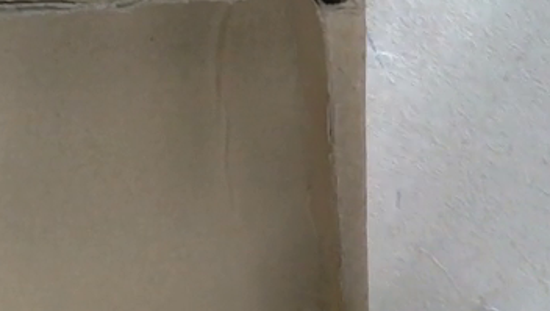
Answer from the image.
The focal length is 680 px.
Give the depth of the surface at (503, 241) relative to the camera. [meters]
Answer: about 0.203 meters
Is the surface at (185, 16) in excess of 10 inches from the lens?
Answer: no
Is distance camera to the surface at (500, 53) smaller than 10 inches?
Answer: yes
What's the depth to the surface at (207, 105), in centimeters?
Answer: about 17.2 centimeters
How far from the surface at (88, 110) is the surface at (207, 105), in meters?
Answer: about 0.028 meters
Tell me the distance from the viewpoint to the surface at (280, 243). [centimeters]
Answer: about 18.6 centimeters
